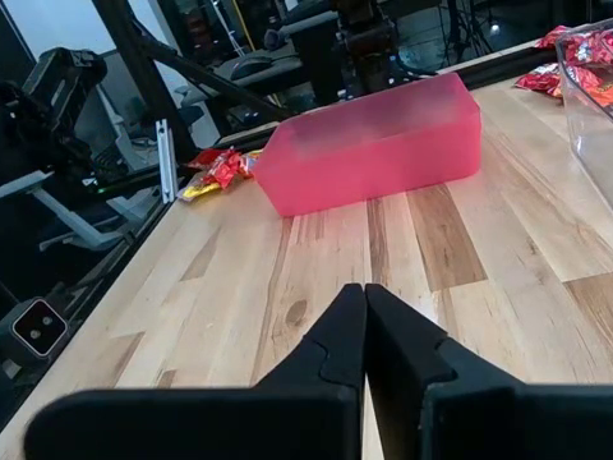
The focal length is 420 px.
Estimate the distance that separates the spot at 514,261 and the spot at 27,53. Report lengths in centimetres. -> 274.4 cm.
How far from the camera would you say the spot at 27,53 is? Report lengths in centimetres. -> 227.5 cm.
distance camera the spot at 514,261
Report lengths in centimetres. -> 30.8 cm.
I'd like to know which is nearer the camera: the spot at 245,74 or the spot at 577,242. -> The spot at 577,242.
What is the depth value of the spot at 157,414? Report lengths in centimetres. -> 3.5 cm.
